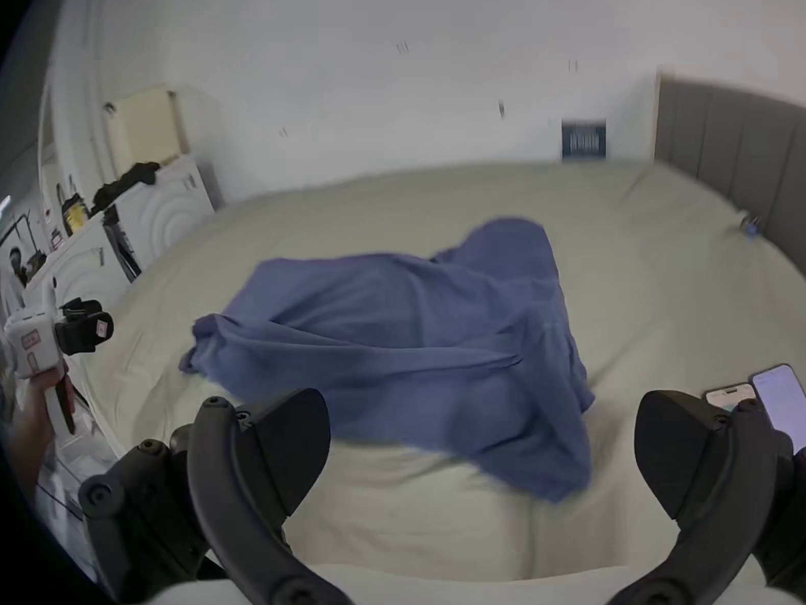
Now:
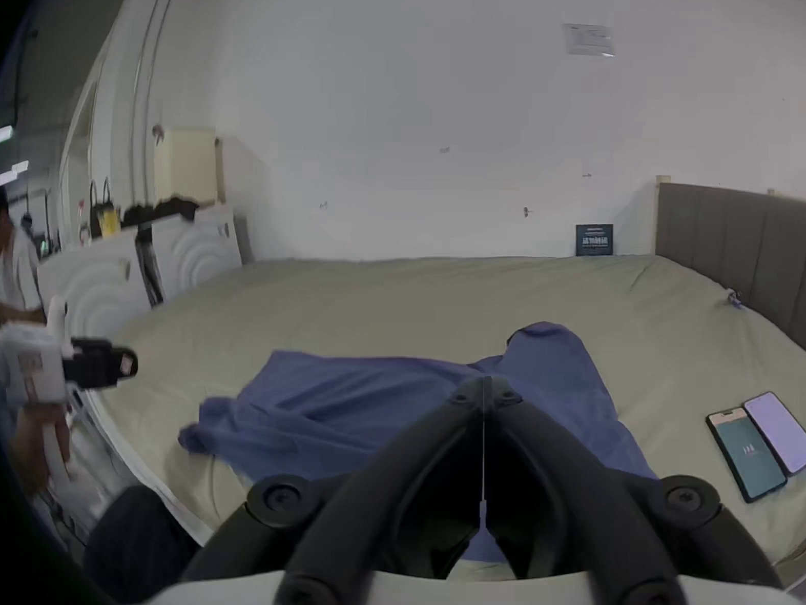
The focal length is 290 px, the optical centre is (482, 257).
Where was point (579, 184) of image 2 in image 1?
[565, 76]
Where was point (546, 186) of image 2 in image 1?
[525, 79]
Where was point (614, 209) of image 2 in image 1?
[607, 104]
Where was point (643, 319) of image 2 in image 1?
[635, 240]
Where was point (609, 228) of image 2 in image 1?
[601, 126]
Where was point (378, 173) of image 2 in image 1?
[334, 86]
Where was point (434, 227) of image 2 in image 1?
[400, 135]
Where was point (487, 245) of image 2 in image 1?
[461, 149]
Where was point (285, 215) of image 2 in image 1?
[248, 150]
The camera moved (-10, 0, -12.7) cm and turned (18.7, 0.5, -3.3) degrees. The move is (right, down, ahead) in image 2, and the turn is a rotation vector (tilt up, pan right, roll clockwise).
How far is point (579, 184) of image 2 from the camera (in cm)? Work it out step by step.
In image 1: (565, 76)
Lens distortion: too large to triangulate
Depth by eye ≈ 119.1 cm
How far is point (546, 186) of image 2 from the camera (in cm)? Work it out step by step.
In image 1: (525, 79)
Lens distortion: too large to triangulate
Depth by eye ≈ 120.6 cm
